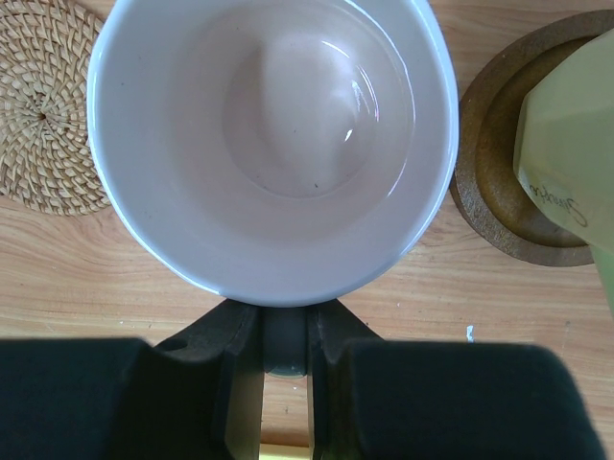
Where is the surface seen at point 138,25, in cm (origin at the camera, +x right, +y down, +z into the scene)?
(-4.0, -4.9, 8.9)

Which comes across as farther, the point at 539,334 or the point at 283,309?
the point at 539,334

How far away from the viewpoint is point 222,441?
64mm

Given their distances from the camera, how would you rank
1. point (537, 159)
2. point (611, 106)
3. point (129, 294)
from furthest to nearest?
point (129, 294) → point (537, 159) → point (611, 106)

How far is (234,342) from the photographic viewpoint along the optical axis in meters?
0.075

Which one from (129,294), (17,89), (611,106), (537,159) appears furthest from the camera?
(129,294)

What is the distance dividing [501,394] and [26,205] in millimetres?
238

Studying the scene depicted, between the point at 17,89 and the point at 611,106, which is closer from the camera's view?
the point at 611,106

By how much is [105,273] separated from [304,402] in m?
0.140

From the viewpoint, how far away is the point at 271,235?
129 millimetres

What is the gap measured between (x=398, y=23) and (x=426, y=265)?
0.432 feet

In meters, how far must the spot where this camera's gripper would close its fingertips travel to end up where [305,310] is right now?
0.050

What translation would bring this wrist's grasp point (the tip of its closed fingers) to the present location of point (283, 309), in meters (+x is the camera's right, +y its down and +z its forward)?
(0.001, 0.003, -0.044)

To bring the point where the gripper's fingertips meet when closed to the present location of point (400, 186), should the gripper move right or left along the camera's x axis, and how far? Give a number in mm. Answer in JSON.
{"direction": "right", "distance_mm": 34}

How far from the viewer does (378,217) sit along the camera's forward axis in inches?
4.39

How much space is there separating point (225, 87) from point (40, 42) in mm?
101

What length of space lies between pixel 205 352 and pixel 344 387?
37mm

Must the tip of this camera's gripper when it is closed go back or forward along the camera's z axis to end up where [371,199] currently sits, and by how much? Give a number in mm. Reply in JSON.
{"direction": "back", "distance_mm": 25}

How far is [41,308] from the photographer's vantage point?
22.2 centimetres

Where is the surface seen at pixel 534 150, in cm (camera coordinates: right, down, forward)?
(7.9, -2.6, 12.7)

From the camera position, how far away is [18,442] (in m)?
0.028

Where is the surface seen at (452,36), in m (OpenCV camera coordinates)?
(0.065, -0.084, 0.163)

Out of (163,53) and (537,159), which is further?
(537,159)

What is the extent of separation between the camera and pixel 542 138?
121mm

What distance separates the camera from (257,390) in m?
0.092

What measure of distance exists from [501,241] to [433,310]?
52 mm

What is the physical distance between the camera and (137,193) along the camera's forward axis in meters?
0.100
